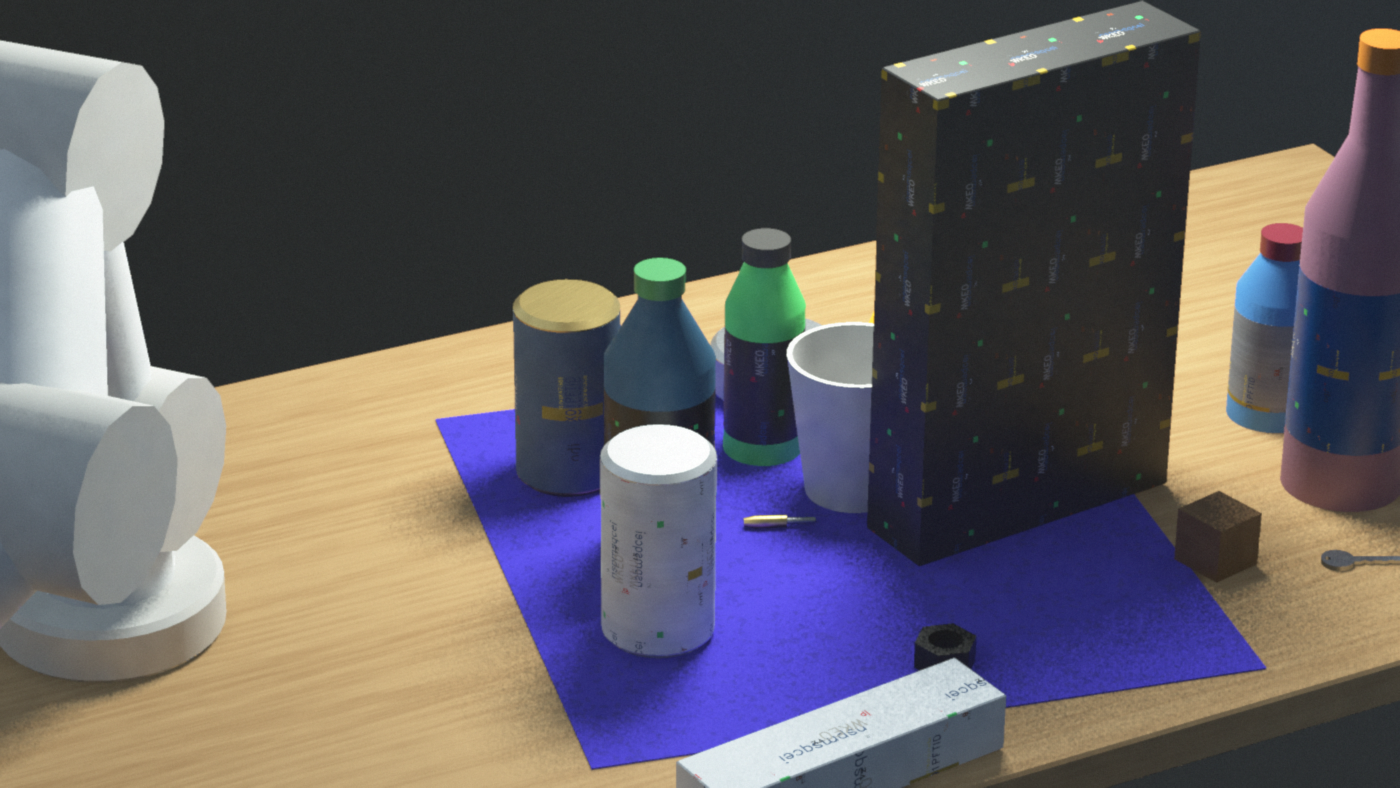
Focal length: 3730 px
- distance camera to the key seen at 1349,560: 226cm
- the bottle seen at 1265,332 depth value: 237cm
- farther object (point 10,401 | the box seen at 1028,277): the box seen at 1028,277
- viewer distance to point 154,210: 474cm
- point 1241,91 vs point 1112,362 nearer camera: point 1112,362
